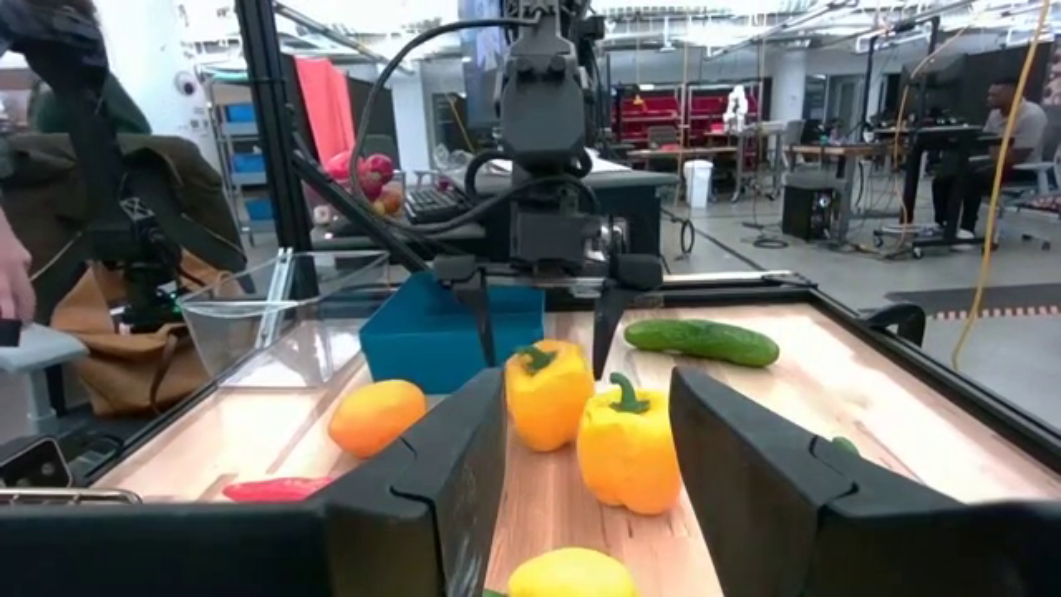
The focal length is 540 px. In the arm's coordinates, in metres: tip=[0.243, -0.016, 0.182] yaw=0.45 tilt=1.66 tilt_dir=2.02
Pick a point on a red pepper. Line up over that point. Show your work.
Red pepper: pixel (277, 490)
Going straight down, the gripper lands: below the picture
Offset right in the picture ≈ -0.195 m
Offset up in the picture ≈ 0.221 m
Picture right, in the arm's axes = (cos(yaw), sin(yaw)) = (cos(0.45), sin(0.45)) = (0.900, 0.435)
Picture up, in the arm's axes = (-sin(yaw), cos(yaw)) = (-0.435, 0.900)
Move = offset right * picture right + offset up * picture up = -0.195 * (0.900, 0.435) + 0.221 * (-0.435, 0.900) = (-0.272, 0.114) m
Goal = tip + move = (0.243, -0.016) + (-0.272, 0.114) = (-0.029, 0.098) m
Distance to move = sqrt((-0.272)^2 + 0.114^2) = 0.295 m
Lined up already (within 0.02 m)? 0.295 >= 0.02, so no
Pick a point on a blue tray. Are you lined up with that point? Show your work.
Blue tray: pixel (421, 347)
Going straight down, the gripper lands: below the picture
Offset right in the picture ≈ -0.127 m
Offset up in the picture ≈ 0.392 m
Picture right, in the arm's axes = (cos(yaw), sin(yaw)) = (cos(0.45), sin(0.45)) = (0.900, 0.435)
Picture up, in the arm's axes = (-sin(yaw), cos(yaw)) = (-0.435, 0.900)
Move = offset right * picture right + offset up * picture up = -0.127 * (0.900, 0.435) + 0.392 * (-0.435, 0.900) = (-0.285, 0.298) m
Goal = tip + move = (0.243, -0.016) + (-0.285, 0.298) = (-0.042, 0.282) m
Distance to move = sqrt((-0.285)^2 + 0.298^2) = 0.412 m
Lined up (within 0.02 m)? 0.412 >= 0.02, so no
